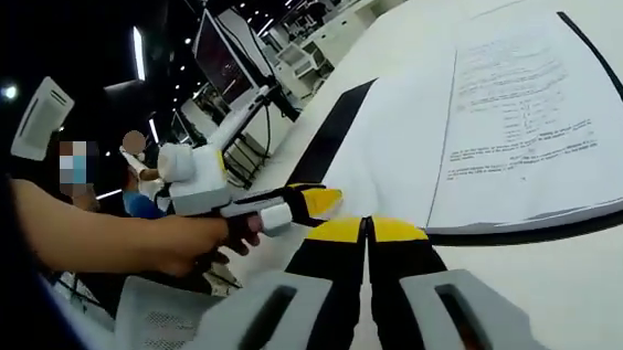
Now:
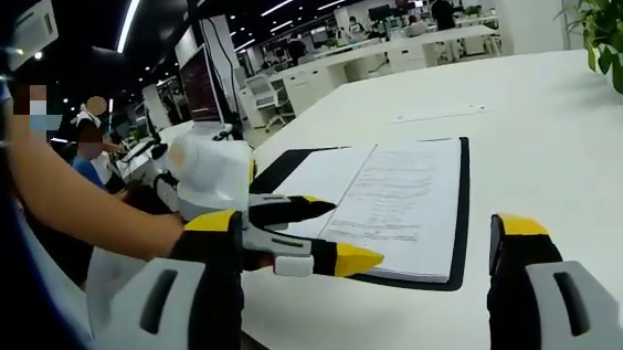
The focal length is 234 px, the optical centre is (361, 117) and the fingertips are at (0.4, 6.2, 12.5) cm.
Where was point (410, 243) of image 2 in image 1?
[590, 151]
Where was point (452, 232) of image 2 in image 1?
out of view
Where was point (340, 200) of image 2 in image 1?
[447, 122]
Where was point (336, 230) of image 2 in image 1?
[461, 167]
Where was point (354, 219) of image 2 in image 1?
[482, 142]
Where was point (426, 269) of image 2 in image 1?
out of view
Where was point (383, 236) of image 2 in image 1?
[545, 154]
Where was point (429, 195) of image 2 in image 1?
[571, 78]
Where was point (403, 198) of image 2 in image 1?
[539, 91]
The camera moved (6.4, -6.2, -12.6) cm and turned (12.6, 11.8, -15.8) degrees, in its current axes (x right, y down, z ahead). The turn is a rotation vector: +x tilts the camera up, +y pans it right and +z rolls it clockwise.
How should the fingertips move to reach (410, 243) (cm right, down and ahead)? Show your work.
In image 1: (590, 151)
Lens distortion: too large to triangulate
Depth by eye ~ 24.4 cm
Right of the camera ~ 5.8 cm
Down from the camera ~ 15.0 cm
Offset = (right, down, depth) - fingertips = (5.8, 15.0, 24.4) - (0.4, 6.2, 12.5) = (5.4, 8.8, 11.9) cm
If I closed now, would that point be between the fingertips? no
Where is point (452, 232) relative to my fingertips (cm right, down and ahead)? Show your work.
In image 1: out of view, so can't triangulate
Depth by eye ~ 23.9 cm
Right of the camera ~ 10.8 cm
Down from the camera ~ 13.7 cm
Offset = (right, down, depth) - fingertips = (10.8, 13.7, 23.9) - (0.4, 6.2, 12.5) = (10.4, 7.5, 11.4) cm
If I closed now, would that point be between the fingertips? no
